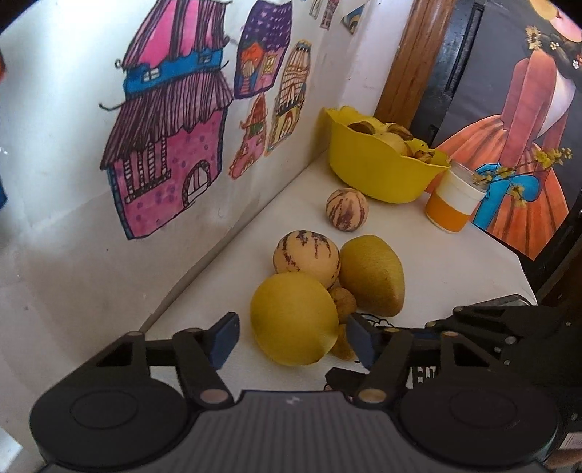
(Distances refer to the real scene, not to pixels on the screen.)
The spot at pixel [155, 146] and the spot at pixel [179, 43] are 0.046 meters apart.
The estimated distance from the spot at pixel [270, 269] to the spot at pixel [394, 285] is 0.104 meters.
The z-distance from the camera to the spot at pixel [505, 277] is 0.357 meters.
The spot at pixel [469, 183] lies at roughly 0.337 meters from the camera.
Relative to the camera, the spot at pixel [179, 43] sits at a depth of 0.075 meters.
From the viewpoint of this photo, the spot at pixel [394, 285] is 0.203 meters away.
